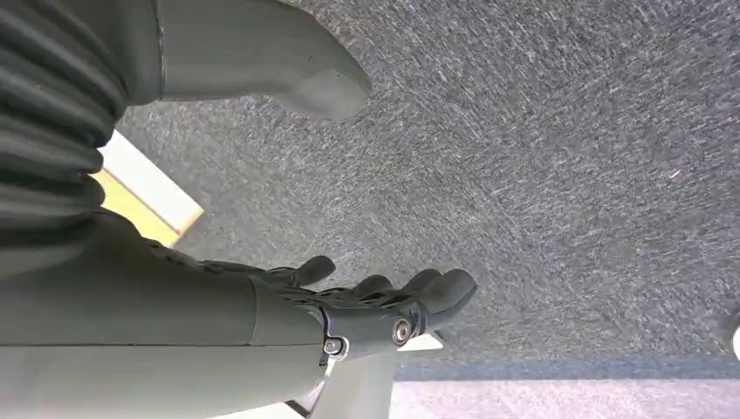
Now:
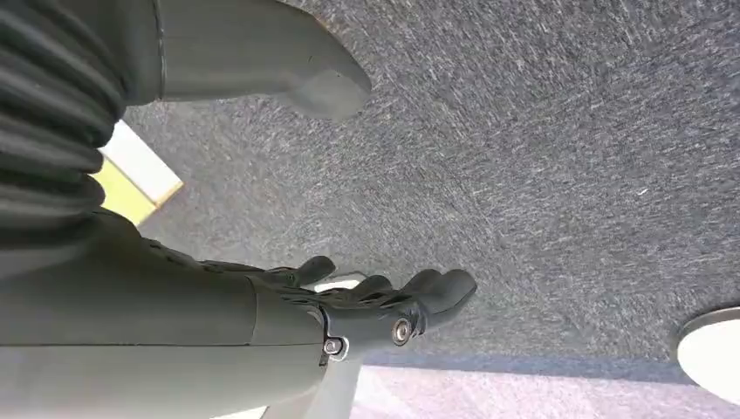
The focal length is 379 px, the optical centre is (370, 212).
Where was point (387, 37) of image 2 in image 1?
[394, 44]
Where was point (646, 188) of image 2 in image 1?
[678, 170]
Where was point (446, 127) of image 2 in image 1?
[460, 127]
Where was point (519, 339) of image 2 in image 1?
[556, 342]
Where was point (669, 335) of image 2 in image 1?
[721, 326]
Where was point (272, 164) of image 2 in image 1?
[289, 183]
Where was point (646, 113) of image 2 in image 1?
[669, 90]
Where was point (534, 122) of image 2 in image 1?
[551, 113]
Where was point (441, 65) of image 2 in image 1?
[450, 66]
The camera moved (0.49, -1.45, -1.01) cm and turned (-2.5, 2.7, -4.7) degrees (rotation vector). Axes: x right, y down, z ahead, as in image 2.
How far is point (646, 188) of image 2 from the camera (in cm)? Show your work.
In image 1: (678, 170)
Lens distortion: small
Corrected for the turn = (678, 170) rotated by (2.5, -2.7, 4.7) degrees = (654, 179)
Shift in y = 179 - 188 = -9 px, too small to triangulate
Estimated depth ~ 62.1 cm
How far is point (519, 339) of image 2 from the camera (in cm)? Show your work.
In image 1: (556, 342)
Lens distortion: small
Corrected for the turn = (556, 342) rotated by (2.5, -2.7, 4.7) degrees = (522, 335)
Shift in y = 335 - 339 = -4 px, too small to triangulate
Estimated depth ~ 104.2 cm
